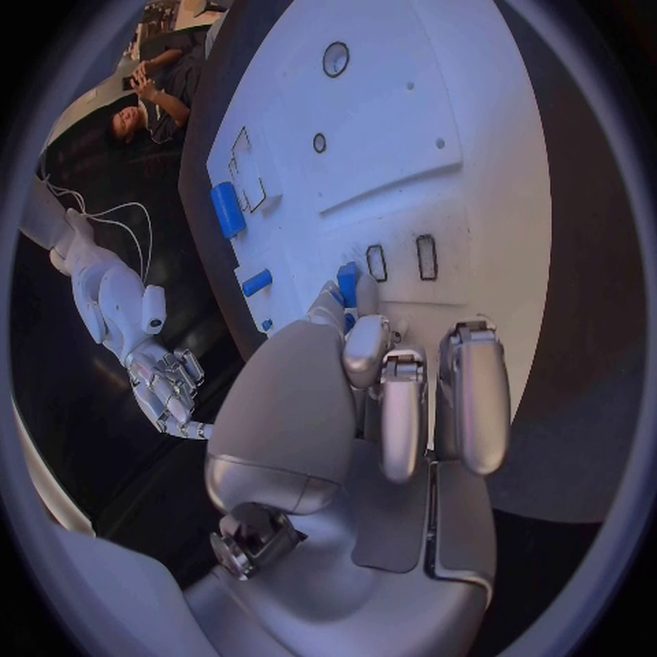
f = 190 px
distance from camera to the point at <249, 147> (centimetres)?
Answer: 14.0 centimetres.
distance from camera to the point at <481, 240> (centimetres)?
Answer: 8.4 centimetres.
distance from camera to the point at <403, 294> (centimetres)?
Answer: 13.0 centimetres.
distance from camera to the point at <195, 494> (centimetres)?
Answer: 53.4 centimetres.
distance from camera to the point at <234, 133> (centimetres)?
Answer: 16.2 centimetres.
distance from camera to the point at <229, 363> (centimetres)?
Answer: 114.2 centimetres.
